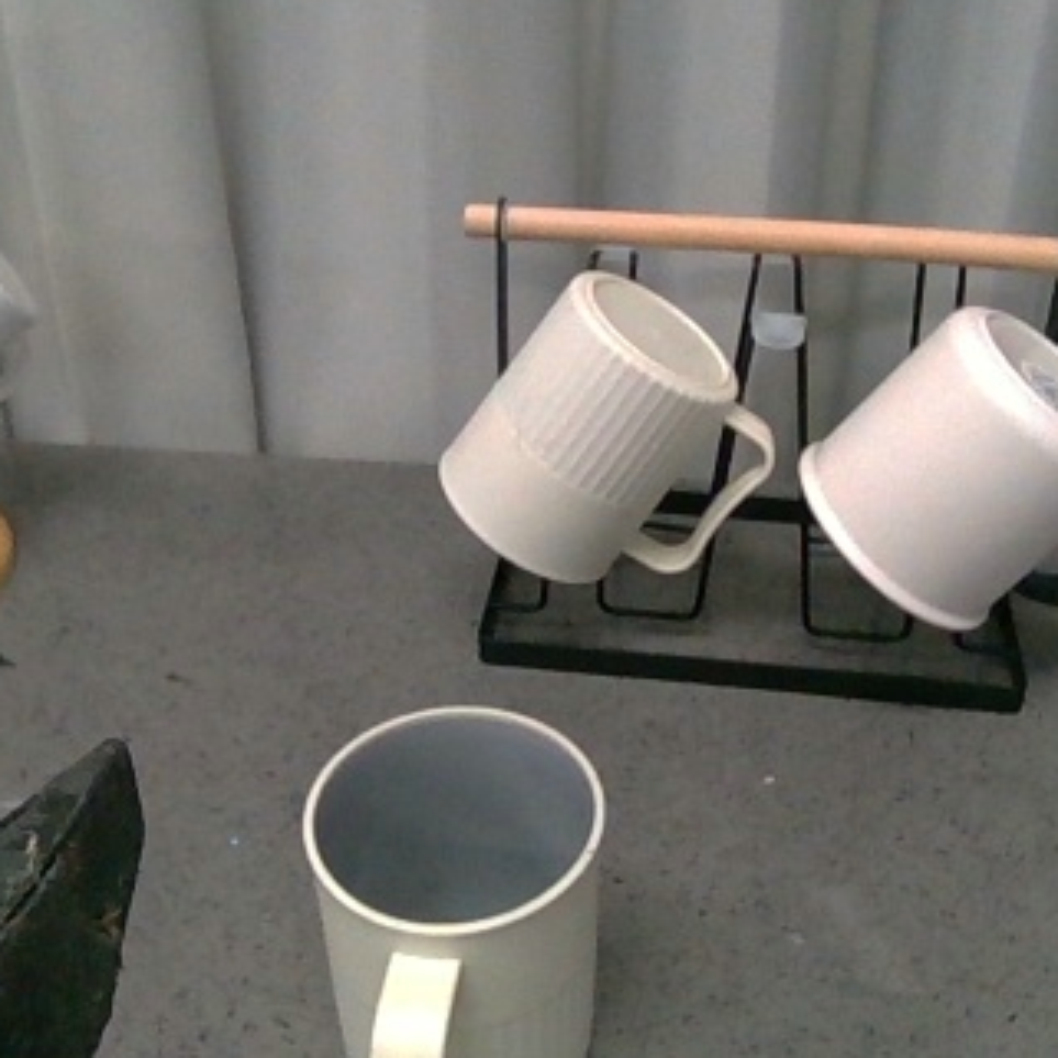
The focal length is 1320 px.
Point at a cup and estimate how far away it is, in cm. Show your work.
Location: (459, 944)
Edge pixels: (329, 980), (594, 927)
Apparent size = √((594 − 329)² + (980 − 927)²) = 270 px
True size ≈ 7.2 cm
Depth = focal length × true size ÷ apparent size = 1320 × 7.2 ÷ 270 = 35.2 cm
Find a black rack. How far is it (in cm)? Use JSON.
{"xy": [759, 631], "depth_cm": 57.6}
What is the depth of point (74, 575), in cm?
61.4
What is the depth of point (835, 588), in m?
0.600
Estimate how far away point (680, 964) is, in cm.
42.7
